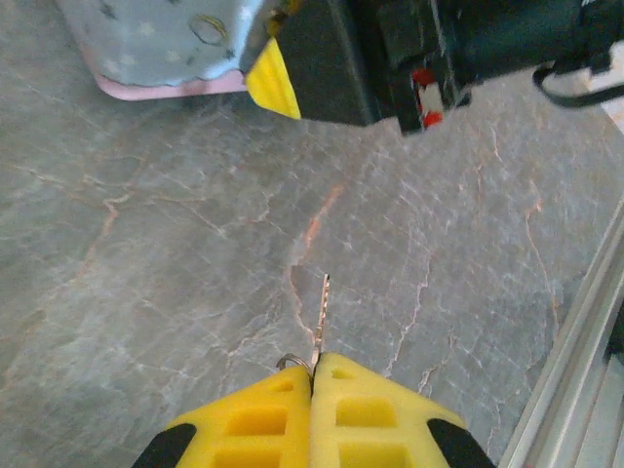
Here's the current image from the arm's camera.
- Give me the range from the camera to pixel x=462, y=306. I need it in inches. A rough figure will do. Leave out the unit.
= 10
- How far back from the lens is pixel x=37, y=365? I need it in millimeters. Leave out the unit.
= 144
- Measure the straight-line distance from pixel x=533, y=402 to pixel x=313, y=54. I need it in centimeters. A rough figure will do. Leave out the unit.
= 26
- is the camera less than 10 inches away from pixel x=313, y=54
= Yes
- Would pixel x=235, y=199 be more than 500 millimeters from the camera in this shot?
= No
